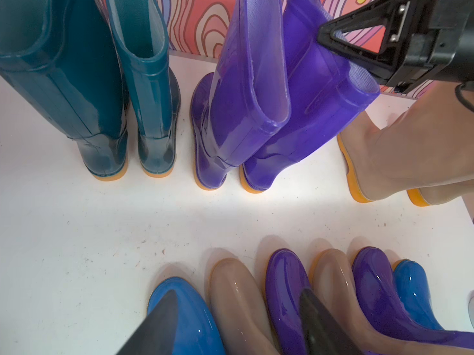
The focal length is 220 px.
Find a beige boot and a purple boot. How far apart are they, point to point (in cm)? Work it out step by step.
Beige boot: at (441, 146), depth ≈ 32.6 cm
Purple boot: at (332, 87), depth ≈ 22.0 cm
Difference across the image ≈ 21.7 cm
Depth difference = 32.6 - 22.0 = 10.6 cm
Straight-line distance = √(difference across the image² + depth difference²) = √(21.7² + 10.6²) = 24.2 cm
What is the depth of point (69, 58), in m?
0.151
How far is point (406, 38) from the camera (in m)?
0.182
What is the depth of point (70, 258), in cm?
31.6
